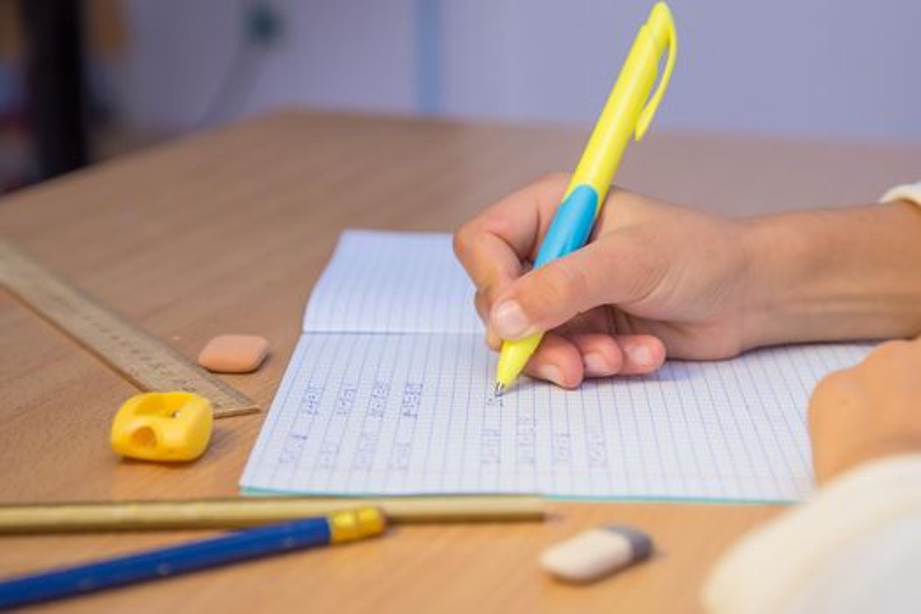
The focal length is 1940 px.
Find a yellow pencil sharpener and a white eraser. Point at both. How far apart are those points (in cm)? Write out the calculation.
Yellow pencil sharpener: at (164, 427), depth ≈ 54.6 cm
White eraser: at (597, 553), depth ≈ 49.0 cm
Gap in the image plane ≈ 12.2 cm
Depth gap = 54.6 - 49.0 = 5.6 cm
Total distance = √(gap in the image plane² + depth gap²) = √(12.2² + 5.6²) = 13.4 cm
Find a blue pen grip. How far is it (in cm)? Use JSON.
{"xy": [569, 225], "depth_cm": 63.7}
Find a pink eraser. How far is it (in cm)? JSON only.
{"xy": [234, 353], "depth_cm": 62.6}
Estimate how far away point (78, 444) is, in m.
0.56
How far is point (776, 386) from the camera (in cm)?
61.0
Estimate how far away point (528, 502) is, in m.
0.51
